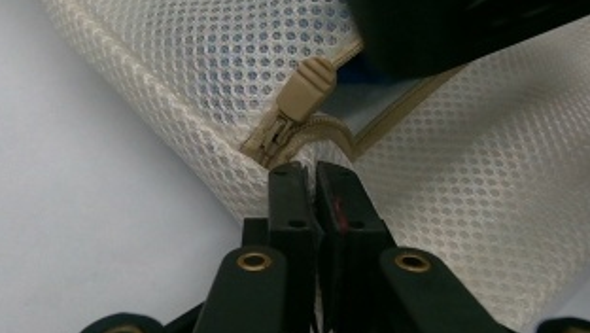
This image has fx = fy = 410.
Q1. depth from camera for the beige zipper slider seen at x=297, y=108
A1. 97 mm

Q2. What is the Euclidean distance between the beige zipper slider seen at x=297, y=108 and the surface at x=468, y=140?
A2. 95 mm

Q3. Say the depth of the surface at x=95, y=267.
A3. 122 mm

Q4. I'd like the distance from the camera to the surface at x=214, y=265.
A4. 127 mm

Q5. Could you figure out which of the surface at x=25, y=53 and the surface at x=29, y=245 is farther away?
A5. the surface at x=25, y=53

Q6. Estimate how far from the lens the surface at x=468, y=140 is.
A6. 164 mm

